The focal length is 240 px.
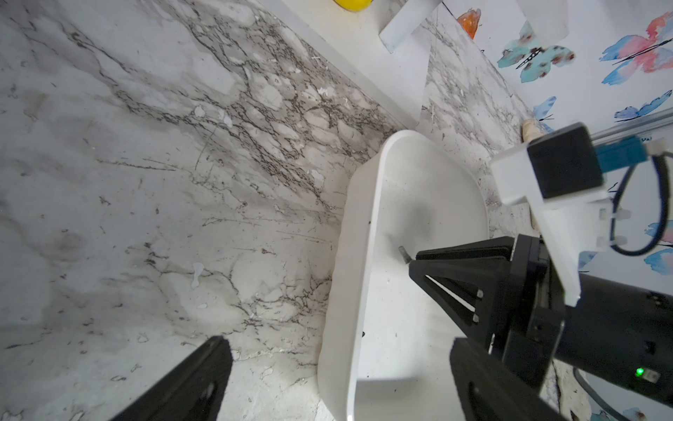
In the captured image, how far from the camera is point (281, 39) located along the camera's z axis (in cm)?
22.6

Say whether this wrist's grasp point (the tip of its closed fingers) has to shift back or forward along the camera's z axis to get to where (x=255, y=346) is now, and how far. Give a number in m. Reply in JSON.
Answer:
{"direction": "forward", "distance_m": 0.079}

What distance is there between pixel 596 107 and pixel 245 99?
842 millimetres

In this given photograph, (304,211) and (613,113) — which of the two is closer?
(304,211)

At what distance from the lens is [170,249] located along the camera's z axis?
0.155 meters

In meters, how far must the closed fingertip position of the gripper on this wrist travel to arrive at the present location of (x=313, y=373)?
0.126

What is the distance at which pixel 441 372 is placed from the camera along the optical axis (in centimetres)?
27.6

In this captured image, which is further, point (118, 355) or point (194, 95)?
point (194, 95)

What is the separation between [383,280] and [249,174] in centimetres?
16.5

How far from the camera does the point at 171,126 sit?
16.6 cm

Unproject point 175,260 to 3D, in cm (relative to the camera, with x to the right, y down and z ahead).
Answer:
(-10.9, 2.8, 15.6)

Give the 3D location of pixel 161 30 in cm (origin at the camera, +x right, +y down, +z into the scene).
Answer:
(-12.9, -12.6, 17.2)

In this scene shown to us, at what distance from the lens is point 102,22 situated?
15.4cm

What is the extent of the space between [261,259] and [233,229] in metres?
0.030

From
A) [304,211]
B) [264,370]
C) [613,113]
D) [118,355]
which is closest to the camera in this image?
[118,355]

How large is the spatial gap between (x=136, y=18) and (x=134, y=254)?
153mm

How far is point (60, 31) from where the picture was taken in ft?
0.466

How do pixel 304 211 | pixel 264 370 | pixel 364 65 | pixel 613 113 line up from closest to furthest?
1. pixel 264 370
2. pixel 304 211
3. pixel 364 65
4. pixel 613 113

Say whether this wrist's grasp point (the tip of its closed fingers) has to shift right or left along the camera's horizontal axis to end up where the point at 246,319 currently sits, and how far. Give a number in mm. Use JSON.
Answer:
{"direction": "left", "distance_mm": 69}

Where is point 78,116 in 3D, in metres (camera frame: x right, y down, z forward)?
(-0.156, -0.055, 0.141)

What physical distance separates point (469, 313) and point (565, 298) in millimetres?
57

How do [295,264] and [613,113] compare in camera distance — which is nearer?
[295,264]

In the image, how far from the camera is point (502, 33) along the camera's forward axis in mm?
485

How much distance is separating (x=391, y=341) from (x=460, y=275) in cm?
12.2

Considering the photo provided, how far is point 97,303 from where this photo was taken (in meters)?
0.133

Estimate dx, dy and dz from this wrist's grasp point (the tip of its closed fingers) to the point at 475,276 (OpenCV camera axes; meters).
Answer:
(0.088, -0.013, 0.057)

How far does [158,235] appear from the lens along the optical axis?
15.3cm
